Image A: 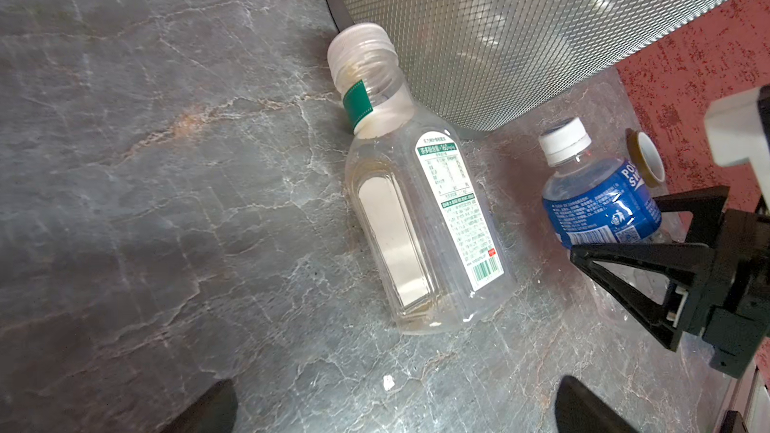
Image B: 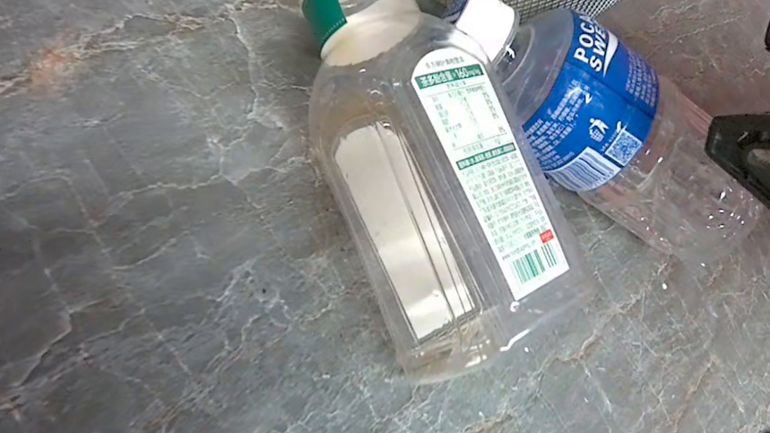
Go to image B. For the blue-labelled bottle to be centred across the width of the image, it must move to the left.
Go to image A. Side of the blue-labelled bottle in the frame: right.
